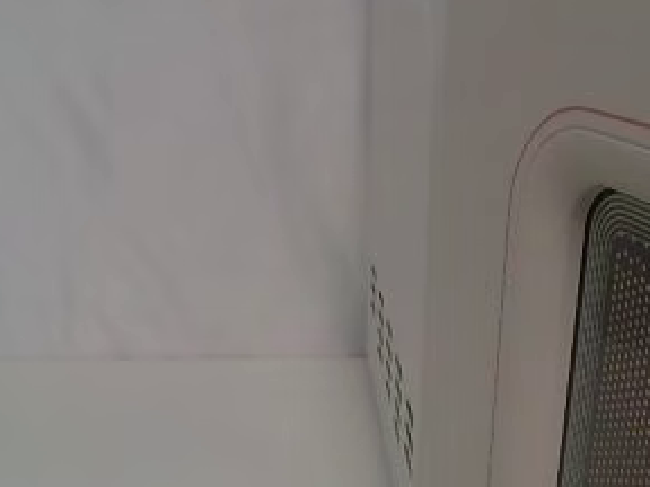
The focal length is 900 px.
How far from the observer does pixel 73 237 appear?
0.546 m

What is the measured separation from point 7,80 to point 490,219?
0.374 m

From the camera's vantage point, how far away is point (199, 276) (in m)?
0.554

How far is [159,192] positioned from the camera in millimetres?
538

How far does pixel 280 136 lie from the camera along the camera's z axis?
52.8 centimetres

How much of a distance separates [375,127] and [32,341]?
0.833 ft

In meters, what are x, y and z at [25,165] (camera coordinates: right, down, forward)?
(-0.168, -0.043, 0.533)

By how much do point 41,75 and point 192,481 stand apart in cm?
23.9

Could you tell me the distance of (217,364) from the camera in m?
0.560

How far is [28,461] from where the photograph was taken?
452mm

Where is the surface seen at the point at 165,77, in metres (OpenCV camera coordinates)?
(-0.086, -0.091, 0.517)

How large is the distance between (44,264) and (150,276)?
0.202ft

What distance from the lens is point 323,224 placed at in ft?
1.786

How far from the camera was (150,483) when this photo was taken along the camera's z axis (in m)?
0.434

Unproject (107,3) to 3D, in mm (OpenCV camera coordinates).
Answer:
(-114, -127, 504)

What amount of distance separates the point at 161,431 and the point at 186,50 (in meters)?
0.208

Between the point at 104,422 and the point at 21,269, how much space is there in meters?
0.119

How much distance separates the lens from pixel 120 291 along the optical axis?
0.557m
